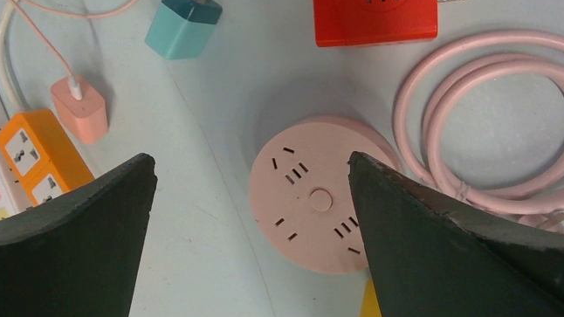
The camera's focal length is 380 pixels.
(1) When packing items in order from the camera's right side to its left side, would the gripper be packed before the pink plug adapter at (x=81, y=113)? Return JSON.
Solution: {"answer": "yes"}
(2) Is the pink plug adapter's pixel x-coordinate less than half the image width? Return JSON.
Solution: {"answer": "yes"}
